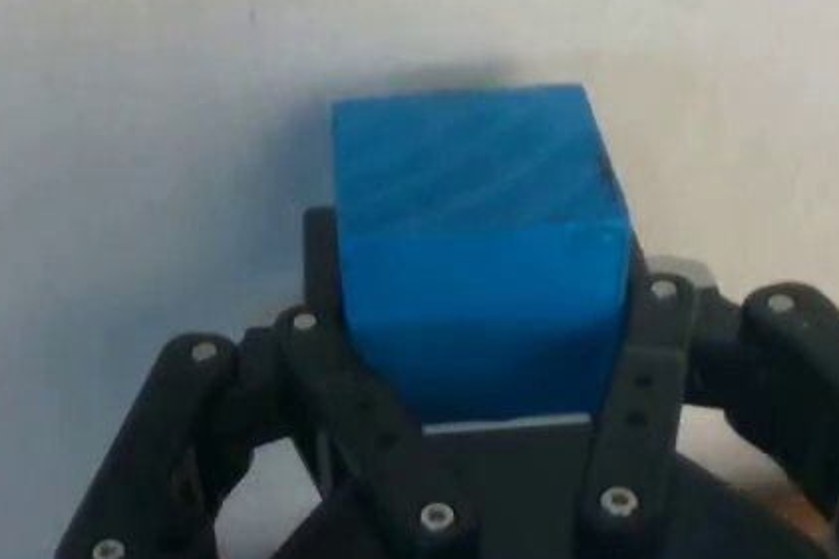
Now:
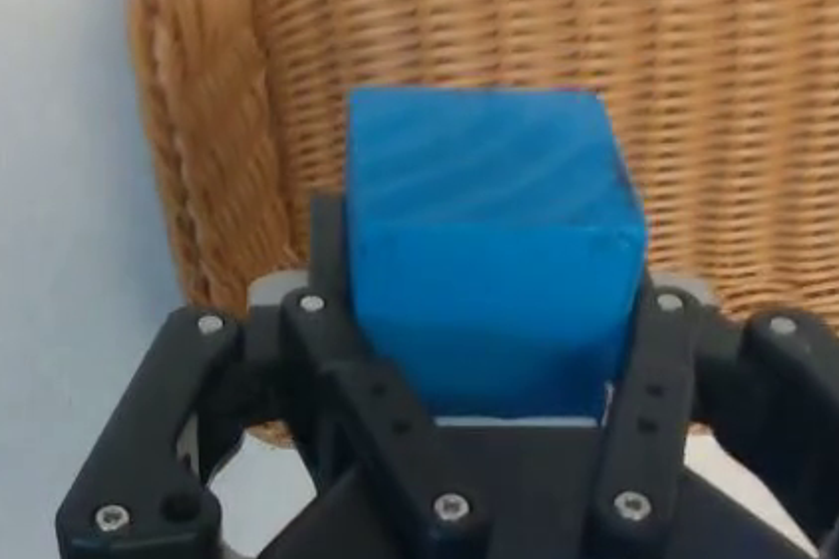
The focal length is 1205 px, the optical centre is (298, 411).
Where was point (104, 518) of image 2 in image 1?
moved
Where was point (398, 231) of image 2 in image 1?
moved
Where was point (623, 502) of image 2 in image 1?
moved
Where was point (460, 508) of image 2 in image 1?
moved
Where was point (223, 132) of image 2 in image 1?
out of view
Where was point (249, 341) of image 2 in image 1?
moved
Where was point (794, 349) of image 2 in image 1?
moved
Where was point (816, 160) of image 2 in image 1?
out of view
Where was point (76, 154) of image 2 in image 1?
out of view
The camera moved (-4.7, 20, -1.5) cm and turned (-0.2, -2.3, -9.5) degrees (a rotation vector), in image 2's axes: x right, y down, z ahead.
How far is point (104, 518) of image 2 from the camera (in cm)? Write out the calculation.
In image 1: it moved, so can't triangulate
Depth by eye ≈ 15.2 cm
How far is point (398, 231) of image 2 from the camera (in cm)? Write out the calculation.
In image 1: it moved, so can't triangulate
Depth by eye ≈ 17.6 cm
